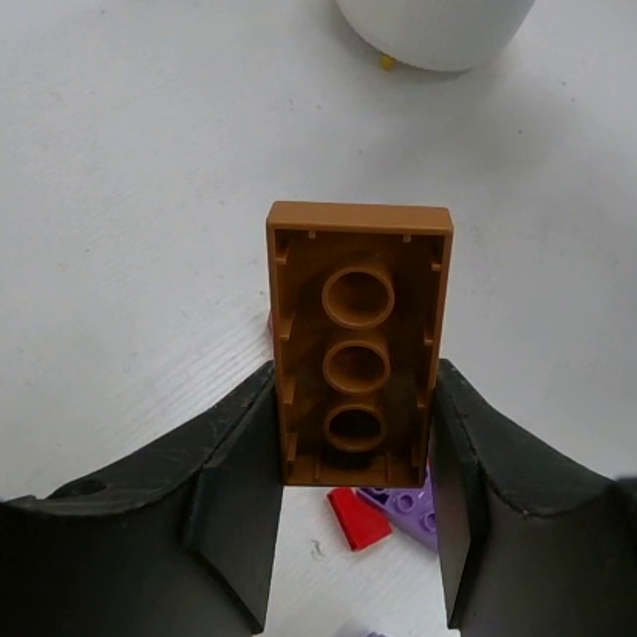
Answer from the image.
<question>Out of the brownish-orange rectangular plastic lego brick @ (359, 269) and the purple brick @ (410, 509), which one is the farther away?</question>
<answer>The purple brick.</answer>
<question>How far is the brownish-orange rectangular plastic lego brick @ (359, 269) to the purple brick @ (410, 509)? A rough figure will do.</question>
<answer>8 in.</answer>
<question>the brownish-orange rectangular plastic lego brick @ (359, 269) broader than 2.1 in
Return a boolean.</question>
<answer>False</answer>
